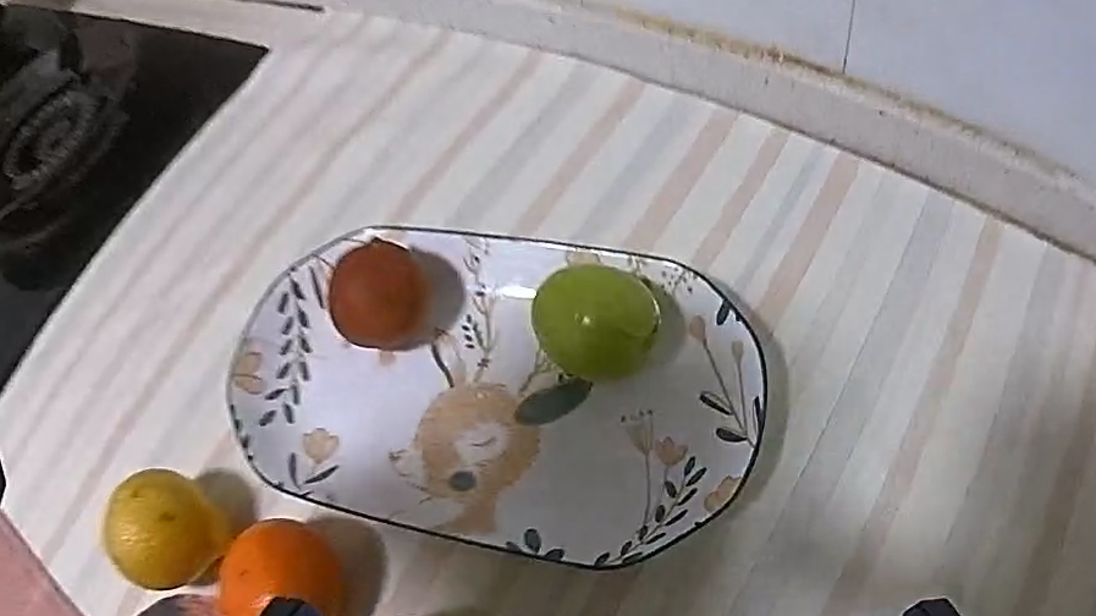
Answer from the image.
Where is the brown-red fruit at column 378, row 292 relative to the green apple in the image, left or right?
left
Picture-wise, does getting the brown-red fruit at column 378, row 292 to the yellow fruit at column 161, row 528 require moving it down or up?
down
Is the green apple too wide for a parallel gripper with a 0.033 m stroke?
yes
